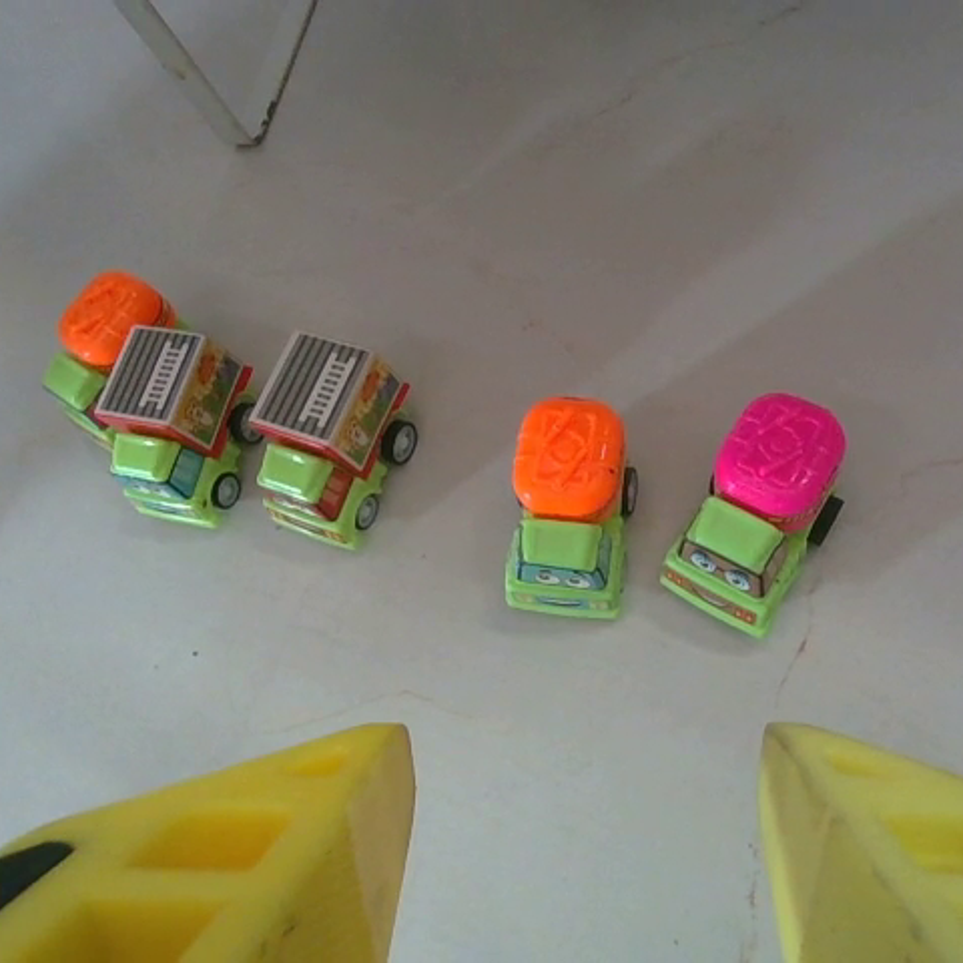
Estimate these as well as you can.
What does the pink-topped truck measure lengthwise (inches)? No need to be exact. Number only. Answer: 2
